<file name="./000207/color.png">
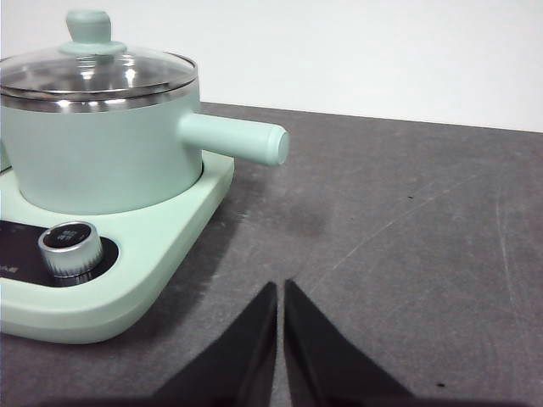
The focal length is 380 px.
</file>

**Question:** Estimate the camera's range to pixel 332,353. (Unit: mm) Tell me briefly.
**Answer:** 78 mm or so.

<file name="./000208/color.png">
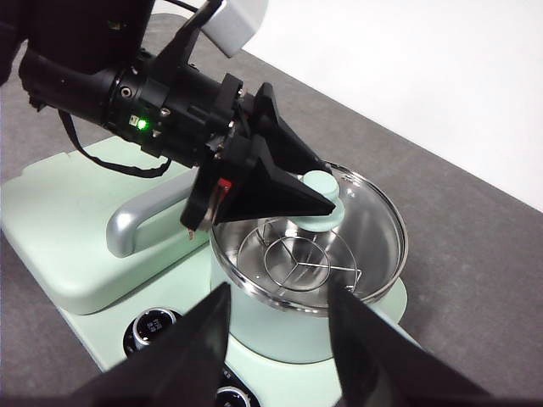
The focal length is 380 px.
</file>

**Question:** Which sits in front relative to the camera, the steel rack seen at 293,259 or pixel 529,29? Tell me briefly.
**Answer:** The steel rack seen at 293,259, by the look of it.

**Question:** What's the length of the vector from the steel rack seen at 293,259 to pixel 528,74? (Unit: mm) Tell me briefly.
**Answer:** It's about 431 mm.

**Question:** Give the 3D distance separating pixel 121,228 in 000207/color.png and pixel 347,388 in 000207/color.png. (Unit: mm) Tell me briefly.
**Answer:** Looks like 245 mm.

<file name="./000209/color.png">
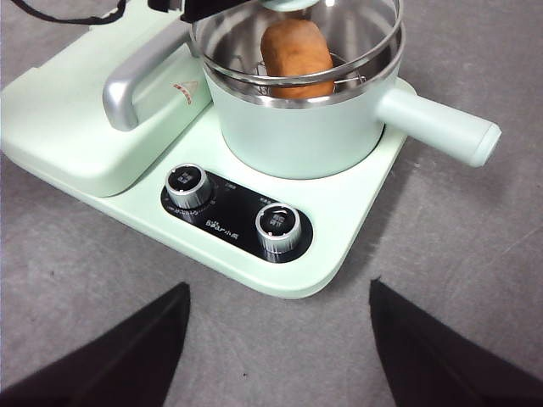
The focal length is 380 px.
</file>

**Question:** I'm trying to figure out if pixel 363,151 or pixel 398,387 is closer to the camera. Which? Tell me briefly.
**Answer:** Pixel 398,387 is nearer the lens.

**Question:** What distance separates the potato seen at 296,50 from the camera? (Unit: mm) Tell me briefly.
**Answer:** Its depth is about 293 mm.

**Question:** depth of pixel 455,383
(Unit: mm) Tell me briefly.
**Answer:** It's about 72 mm away.

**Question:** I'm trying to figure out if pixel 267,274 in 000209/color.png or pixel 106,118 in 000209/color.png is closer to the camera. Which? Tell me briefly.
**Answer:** Pixel 267,274 in 000209/color.png, by the look of it.

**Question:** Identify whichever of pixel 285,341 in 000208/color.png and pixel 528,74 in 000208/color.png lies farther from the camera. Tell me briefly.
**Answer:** Pixel 528,74 in 000208/color.png, it's more distant.

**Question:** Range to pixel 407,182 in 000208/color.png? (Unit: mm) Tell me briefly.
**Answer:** Maybe 599 mm.

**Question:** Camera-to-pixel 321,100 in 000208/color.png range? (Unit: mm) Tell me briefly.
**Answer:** Somewhere near 749 mm.

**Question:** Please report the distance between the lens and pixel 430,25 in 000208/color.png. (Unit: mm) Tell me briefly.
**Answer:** Approximately 583 mm.

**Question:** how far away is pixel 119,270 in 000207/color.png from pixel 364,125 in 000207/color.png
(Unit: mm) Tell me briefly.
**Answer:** About 523 mm apart.

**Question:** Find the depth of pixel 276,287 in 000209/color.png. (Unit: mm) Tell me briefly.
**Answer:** Roughly 273 mm.

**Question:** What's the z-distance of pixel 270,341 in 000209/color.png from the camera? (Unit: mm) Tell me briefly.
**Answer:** I'd estimate 304 mm.

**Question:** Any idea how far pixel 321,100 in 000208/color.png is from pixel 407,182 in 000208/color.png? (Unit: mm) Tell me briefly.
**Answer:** Estimated: 254 mm.

